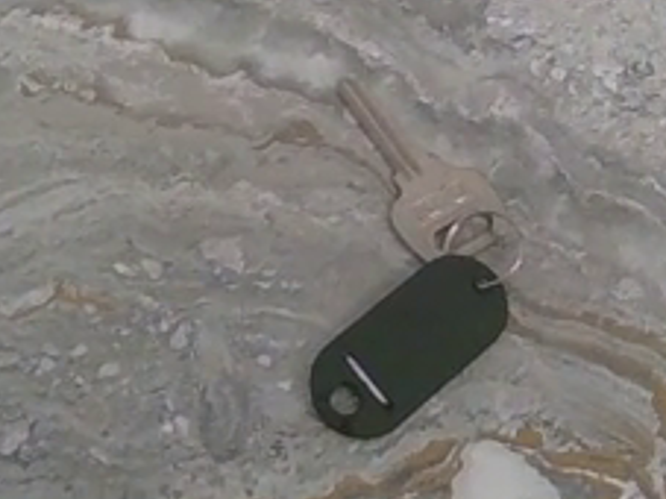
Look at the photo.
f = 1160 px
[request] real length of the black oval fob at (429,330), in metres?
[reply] 0.048
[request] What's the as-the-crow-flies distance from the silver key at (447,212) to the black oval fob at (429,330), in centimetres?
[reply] 3.0
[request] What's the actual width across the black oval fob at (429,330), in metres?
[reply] 0.022
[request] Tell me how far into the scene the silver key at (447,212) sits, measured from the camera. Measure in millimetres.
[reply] 261
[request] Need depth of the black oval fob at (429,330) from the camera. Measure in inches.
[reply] 9.6
